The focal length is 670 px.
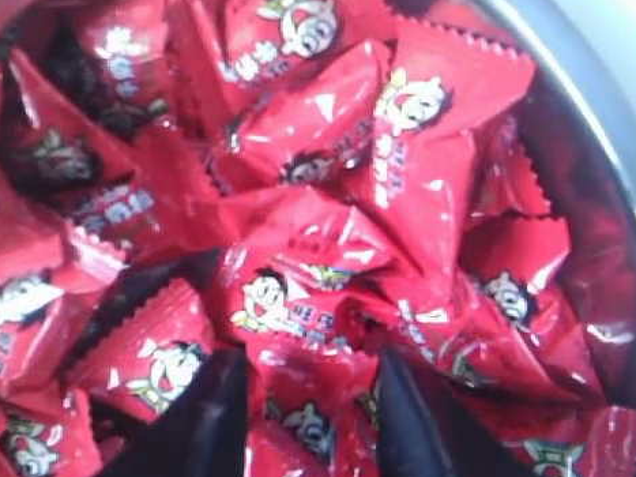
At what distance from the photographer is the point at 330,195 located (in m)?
0.12

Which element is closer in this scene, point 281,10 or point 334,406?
point 281,10

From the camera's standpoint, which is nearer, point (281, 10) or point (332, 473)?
point (281, 10)

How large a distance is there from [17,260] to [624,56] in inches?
5.09

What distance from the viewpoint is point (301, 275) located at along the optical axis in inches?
5.18

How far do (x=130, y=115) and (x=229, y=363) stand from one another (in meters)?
0.06

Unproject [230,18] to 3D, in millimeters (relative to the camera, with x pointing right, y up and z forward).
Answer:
(-16, 40, 122)

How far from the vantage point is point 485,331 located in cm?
13.3

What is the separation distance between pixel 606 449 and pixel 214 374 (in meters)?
0.08

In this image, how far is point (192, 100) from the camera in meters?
0.13

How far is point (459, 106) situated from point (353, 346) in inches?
2.19

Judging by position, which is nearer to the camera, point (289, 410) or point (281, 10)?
point (281, 10)

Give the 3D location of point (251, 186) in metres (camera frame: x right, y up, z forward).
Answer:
(-0.013, 0.010, 0.127)

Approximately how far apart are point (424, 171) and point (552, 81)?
0.98 inches

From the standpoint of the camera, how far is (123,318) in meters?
0.14

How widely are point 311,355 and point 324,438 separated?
0.02m

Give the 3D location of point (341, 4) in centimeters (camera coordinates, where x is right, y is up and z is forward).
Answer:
(0.4, 4.2, 11.9)

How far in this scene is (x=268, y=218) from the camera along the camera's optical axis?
0.12m

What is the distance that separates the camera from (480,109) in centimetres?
11.2

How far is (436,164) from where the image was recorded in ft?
0.37

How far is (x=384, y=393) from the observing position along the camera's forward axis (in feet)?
0.36
